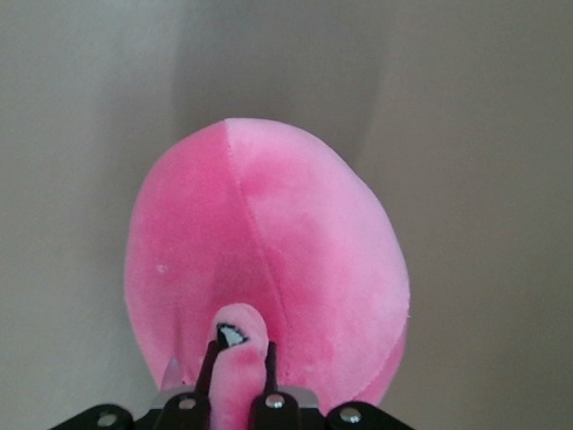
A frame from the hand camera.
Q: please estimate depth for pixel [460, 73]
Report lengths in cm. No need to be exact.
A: about 39 cm
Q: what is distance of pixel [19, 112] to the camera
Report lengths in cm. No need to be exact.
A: about 32 cm
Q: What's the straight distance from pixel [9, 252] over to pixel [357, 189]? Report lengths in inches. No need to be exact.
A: about 12 in
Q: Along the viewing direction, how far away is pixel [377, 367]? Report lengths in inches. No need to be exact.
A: about 7 in
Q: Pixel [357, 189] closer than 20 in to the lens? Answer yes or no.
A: yes
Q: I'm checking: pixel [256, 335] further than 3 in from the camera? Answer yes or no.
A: yes
